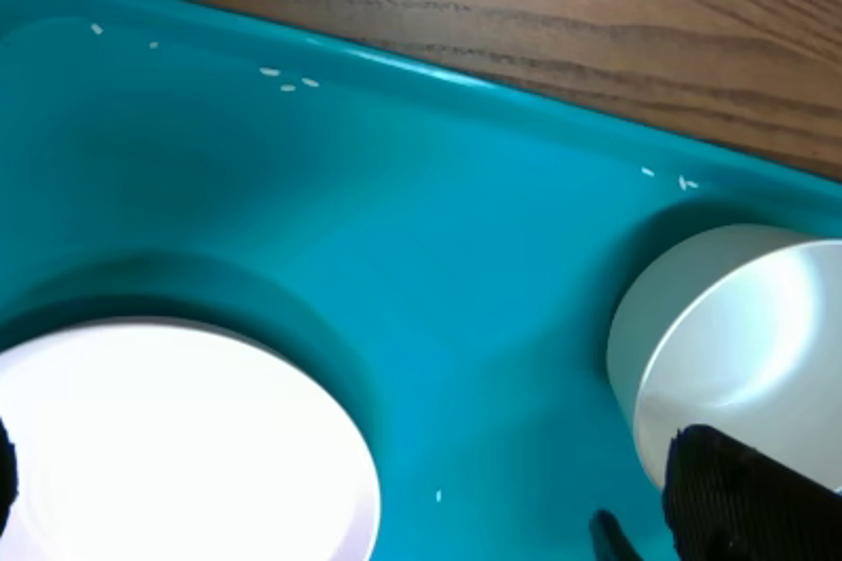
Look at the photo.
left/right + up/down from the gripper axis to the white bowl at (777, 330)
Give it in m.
Shift 0.186 metres to the right and 0.101 metres down.
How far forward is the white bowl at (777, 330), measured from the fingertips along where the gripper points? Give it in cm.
About 16.6 centimetres.
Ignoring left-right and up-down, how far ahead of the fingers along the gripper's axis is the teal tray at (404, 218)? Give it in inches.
Something like 6.3 inches.
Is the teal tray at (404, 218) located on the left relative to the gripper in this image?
no
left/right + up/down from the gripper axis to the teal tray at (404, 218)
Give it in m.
To center the teal tray at (404, 218) on the tool axis, the gripper moves 0.024 metres to the right and 0.045 metres down.
